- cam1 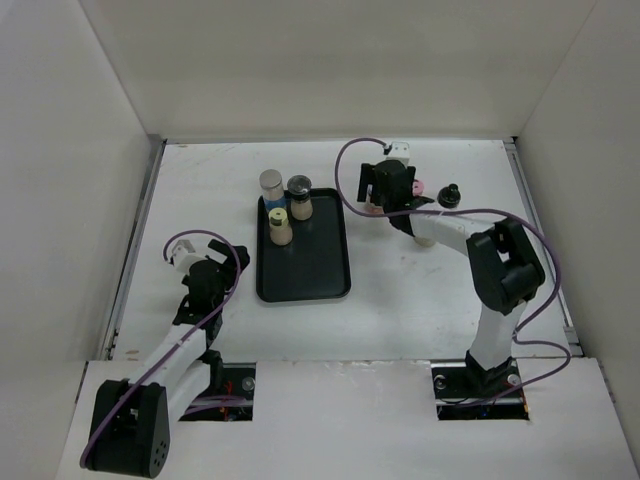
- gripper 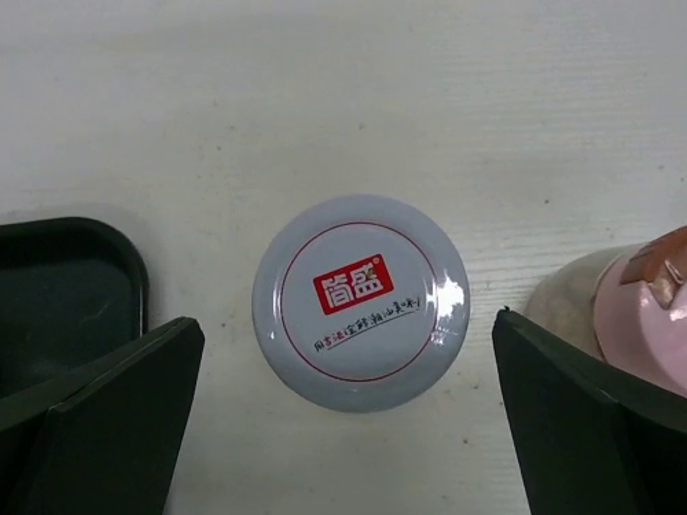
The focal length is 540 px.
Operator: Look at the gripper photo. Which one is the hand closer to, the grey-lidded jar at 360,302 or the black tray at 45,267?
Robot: grey-lidded jar
